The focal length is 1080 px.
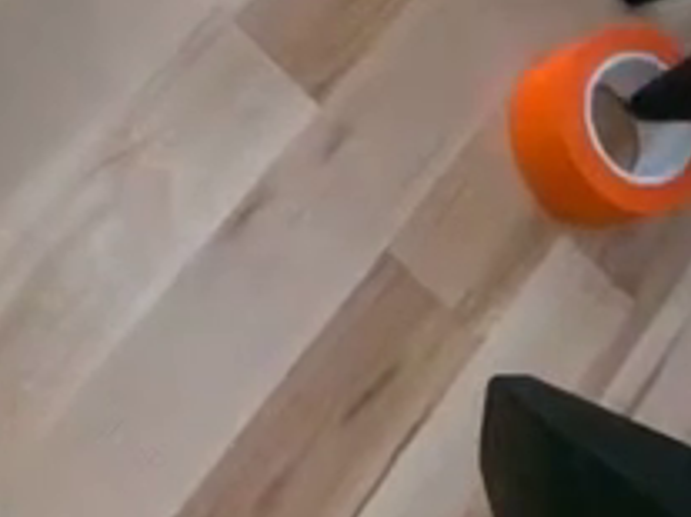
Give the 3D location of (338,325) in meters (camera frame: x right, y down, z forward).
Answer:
(-0.003, 0.020, 0.334)

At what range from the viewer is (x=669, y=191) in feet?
1.22

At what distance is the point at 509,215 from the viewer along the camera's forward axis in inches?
14.47

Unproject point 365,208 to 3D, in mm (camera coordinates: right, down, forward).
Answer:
(5, -16, 343)

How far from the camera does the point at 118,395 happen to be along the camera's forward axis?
29.9cm

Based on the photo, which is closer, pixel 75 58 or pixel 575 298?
pixel 75 58

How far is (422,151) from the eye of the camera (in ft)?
1.17

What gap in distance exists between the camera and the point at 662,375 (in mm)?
388

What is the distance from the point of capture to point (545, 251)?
14.65 inches

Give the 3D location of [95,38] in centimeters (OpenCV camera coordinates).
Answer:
(-7.3, -6.5, 30.9)

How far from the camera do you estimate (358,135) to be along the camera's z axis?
1.134ft

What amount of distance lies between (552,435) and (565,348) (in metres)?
0.28

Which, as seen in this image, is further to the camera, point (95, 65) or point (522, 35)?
point (522, 35)

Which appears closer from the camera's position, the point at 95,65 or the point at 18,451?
the point at 18,451

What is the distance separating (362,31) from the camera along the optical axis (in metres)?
0.35

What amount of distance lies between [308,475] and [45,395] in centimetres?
8.3

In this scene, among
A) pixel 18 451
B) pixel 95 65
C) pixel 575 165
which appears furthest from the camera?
pixel 575 165

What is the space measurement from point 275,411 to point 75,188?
8.8 centimetres

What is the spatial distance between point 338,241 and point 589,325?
3.68 inches

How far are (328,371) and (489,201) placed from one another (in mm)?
80

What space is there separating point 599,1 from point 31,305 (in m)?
0.23

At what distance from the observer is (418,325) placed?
0.35 meters

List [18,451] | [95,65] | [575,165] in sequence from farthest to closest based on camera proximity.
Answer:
[575,165]
[95,65]
[18,451]
